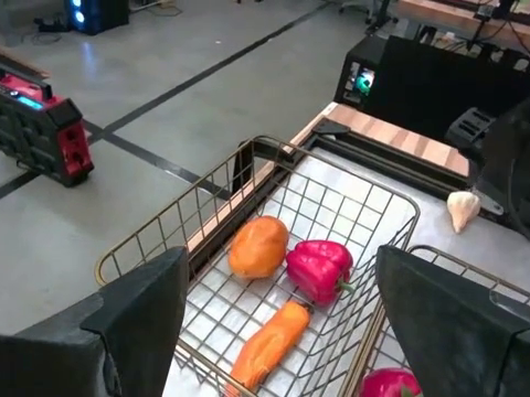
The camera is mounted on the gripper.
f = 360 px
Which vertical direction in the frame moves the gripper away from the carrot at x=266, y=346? up
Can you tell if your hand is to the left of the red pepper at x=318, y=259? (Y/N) Y
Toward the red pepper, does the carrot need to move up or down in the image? up
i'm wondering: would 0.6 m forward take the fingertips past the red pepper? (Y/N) Y
